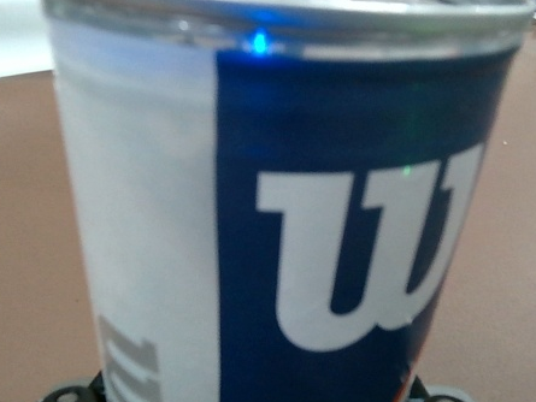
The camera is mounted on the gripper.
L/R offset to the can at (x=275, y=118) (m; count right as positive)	+0.008
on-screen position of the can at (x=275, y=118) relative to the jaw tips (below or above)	above
